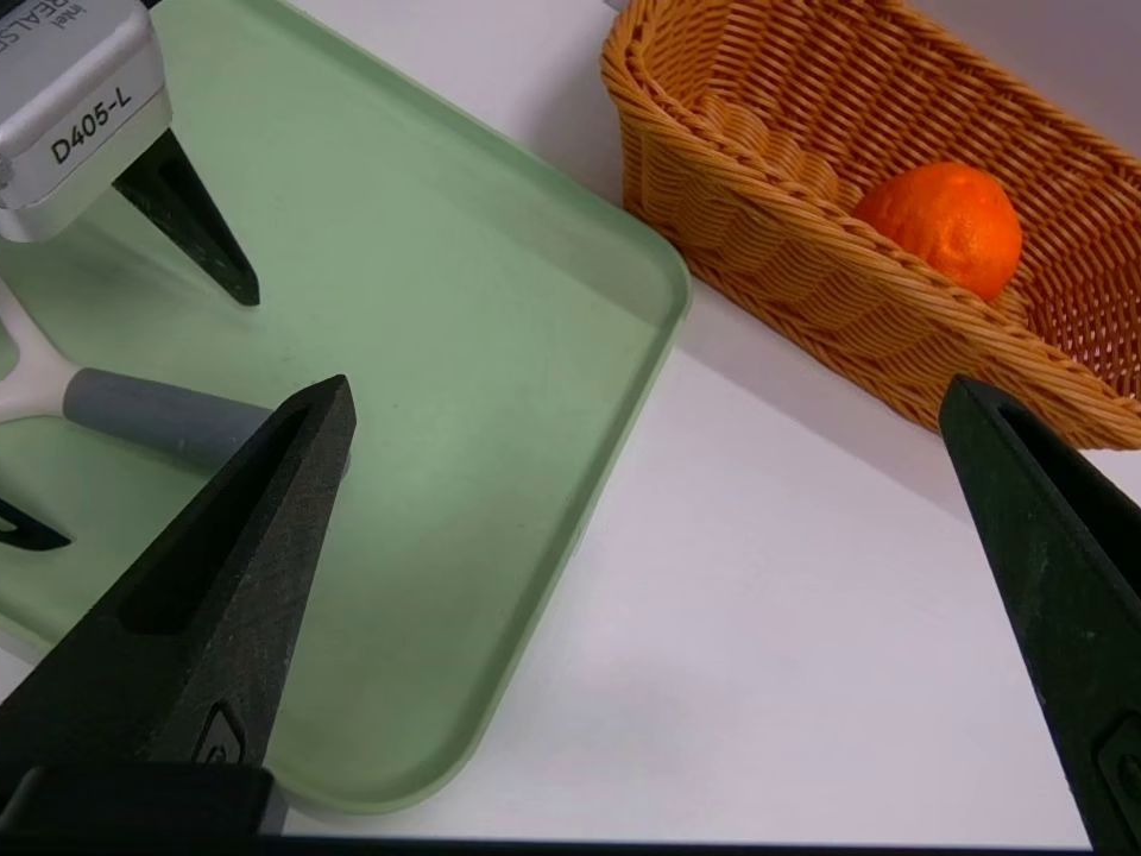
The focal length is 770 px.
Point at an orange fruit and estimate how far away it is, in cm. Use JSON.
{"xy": [938, 209], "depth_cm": 32.6}
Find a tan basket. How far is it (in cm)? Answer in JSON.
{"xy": [786, 96], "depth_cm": 42.5}
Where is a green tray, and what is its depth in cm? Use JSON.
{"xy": [468, 287], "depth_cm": 32.0}
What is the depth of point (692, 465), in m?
0.319
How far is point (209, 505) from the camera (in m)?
0.084
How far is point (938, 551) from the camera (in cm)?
34.3
